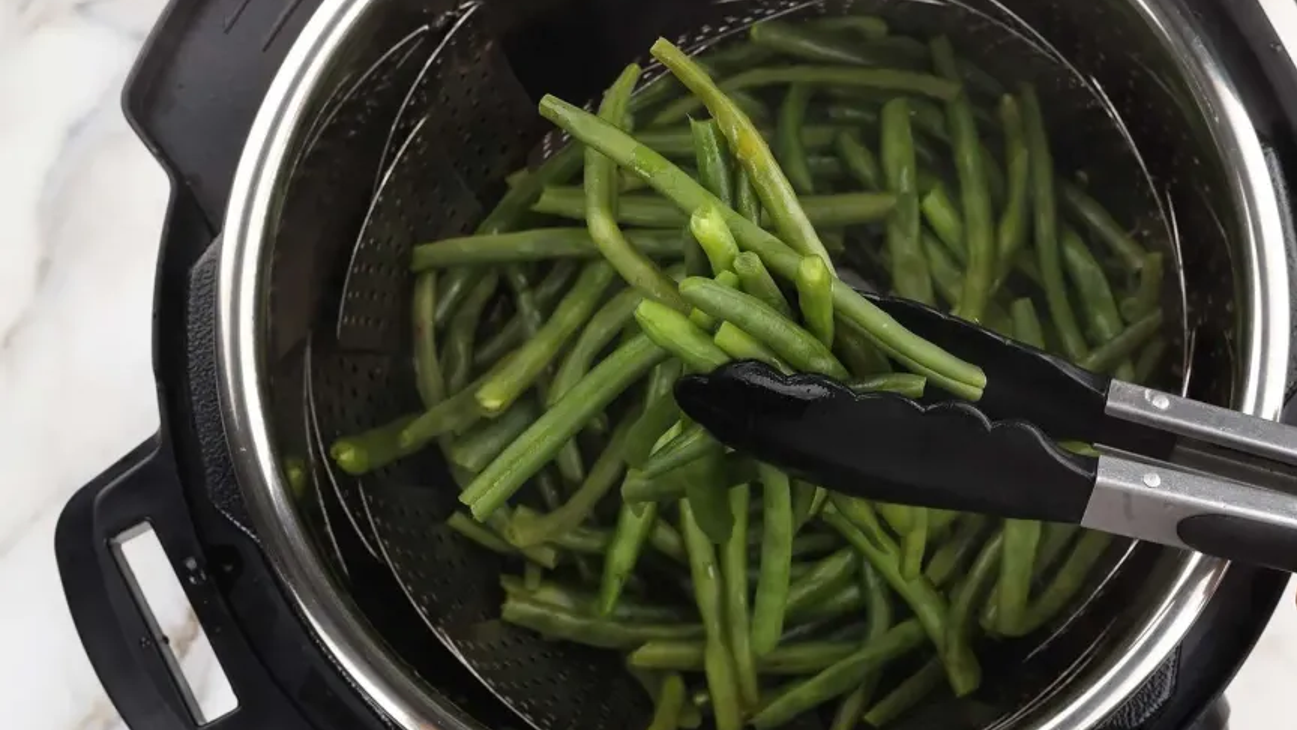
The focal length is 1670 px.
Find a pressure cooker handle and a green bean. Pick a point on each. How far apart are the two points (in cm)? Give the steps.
Pressure cooker handle: pixel (144, 640), depth ≈ 39.4 cm
Green bean: pixel (770, 251), depth ≈ 36.3 cm
Gap across the image ≈ 17.3 cm
Depth gap = 39.4 − 36.3 = 3.1 cm
Distance = √(gap across the image² + depth gap²) = √(17.3² + 3.1²) = 17.6 cm
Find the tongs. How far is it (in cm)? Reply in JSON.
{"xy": [1131, 472], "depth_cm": 32.6}
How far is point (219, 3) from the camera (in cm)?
39.2
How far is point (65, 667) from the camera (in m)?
0.479
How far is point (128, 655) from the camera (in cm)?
39.2
